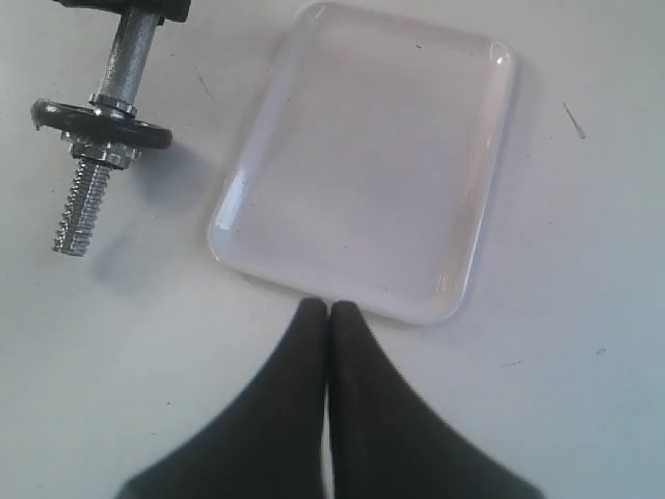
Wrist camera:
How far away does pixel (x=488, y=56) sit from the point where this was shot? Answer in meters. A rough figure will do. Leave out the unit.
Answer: 0.48
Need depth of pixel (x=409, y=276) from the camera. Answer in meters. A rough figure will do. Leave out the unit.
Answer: 0.40
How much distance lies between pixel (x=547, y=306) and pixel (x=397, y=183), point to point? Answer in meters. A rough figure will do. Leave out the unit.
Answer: 0.15
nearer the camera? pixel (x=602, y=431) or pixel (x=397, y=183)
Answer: pixel (x=602, y=431)
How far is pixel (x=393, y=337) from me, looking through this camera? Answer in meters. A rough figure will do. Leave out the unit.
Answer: 0.38
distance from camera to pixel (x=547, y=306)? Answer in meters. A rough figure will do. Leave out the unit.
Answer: 0.38
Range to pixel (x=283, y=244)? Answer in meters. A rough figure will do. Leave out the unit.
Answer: 0.41
